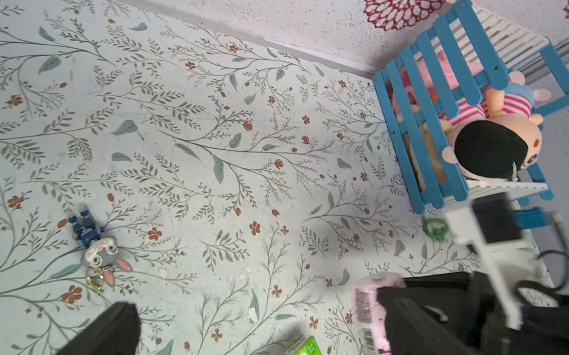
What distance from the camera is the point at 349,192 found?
491mm

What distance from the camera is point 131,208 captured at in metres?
0.324

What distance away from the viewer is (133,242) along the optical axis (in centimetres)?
31.4

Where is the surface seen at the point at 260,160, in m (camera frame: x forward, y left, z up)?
(0.429, 0.040, 0.025)

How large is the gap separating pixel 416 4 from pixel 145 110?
0.533 metres

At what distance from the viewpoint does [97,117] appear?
340 millimetres

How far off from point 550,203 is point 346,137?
0.556 metres

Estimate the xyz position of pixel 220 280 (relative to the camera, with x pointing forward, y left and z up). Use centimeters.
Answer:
(34.5, 8.0, -11.7)

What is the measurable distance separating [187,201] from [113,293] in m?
0.120

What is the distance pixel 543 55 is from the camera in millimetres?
594

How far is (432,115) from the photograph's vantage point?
0.514 meters

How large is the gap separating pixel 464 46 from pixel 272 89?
36.9 cm

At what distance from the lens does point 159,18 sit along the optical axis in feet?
1.422

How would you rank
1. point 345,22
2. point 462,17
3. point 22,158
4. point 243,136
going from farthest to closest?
point 345,22
point 462,17
point 243,136
point 22,158

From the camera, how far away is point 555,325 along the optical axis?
23.2 cm

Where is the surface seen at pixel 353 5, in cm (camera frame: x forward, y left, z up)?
(52.1, -13.1, 31.2)

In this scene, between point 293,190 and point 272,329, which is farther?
point 293,190

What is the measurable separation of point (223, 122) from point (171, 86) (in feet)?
0.299

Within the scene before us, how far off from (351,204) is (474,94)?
0.255 metres

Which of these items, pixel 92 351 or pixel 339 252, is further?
pixel 339 252

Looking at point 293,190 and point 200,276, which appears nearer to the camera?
point 200,276

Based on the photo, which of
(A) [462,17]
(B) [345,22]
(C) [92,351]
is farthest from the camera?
(B) [345,22]

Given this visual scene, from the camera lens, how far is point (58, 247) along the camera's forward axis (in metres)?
0.281
